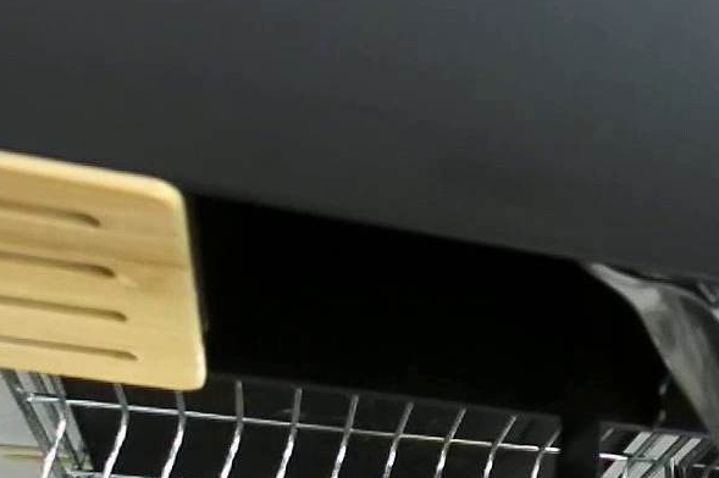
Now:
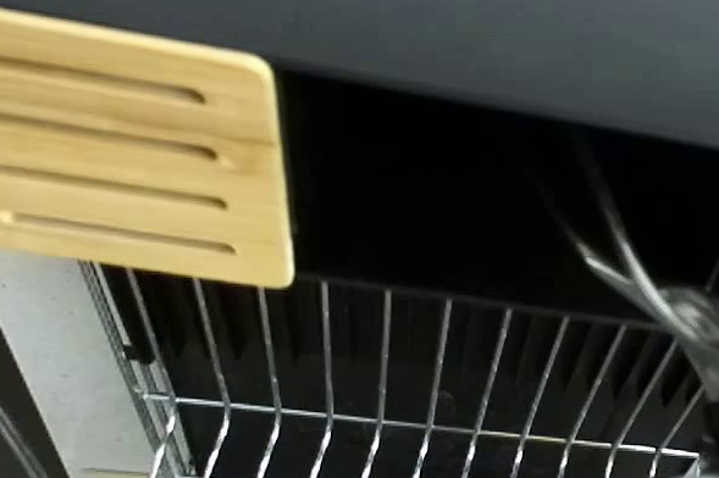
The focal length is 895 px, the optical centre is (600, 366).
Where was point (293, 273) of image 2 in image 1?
[205, 376]
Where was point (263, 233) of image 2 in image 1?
[169, 343]
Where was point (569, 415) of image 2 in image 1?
[496, 422]
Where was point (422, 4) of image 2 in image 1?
[362, 106]
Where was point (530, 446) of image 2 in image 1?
[454, 449]
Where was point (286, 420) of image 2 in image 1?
[191, 422]
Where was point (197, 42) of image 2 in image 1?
[90, 164]
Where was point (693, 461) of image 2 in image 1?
[621, 462]
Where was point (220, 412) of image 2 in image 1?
[117, 414]
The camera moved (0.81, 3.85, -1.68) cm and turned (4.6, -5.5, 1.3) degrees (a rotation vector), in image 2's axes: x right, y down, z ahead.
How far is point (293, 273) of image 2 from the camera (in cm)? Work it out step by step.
Same point in image 1: (205, 376)
Lens distortion: small
With the camera's turn undone = (205, 376) rotated by (-4.6, 5.5, -1.3) degrees = (303, 454)
Parallax in y = 454 - 273 = 181 px
Pixels from centre = 454 - 366 = 88 px
Depth = (focal length * move down - pixels from centre * move ahead) / parallax = (895 * 3.85 - 88 * (-1.68)) / 181 = (3445.75 - (-147.84)) / 181 = 3593.59 / 181 = 19.9 cm
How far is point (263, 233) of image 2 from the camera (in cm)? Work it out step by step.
Same point in image 1: (169, 343)
Lens distortion: small
With the camera's turn undone = (169, 343) rotated by (-4.6, 5.5, -1.3) degrees = (270, 423)
Parallax in y = 423 - 233 = 190 px
Pixels from centre = 423 - 366 = 57 px
Depth = (focal length * move down - pixels from centre * move ahead) / parallax = (895 * 3.85 - 57 * (-1.68)) / 190 = (3445.75 - (-95.76)) / 190 = 3541.51 / 190 = 18.6 cm
